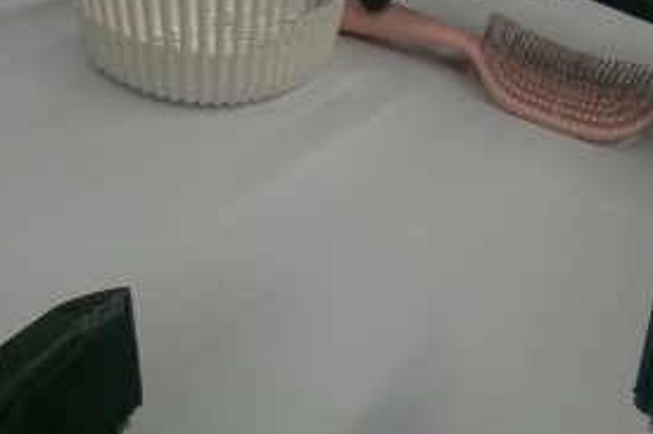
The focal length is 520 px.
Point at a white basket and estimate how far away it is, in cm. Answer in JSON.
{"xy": [203, 46], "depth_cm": 23.6}
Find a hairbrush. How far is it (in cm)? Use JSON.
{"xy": [587, 96], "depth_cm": 33.5}
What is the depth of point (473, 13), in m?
0.422
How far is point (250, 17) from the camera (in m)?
0.233
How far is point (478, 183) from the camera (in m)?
0.270
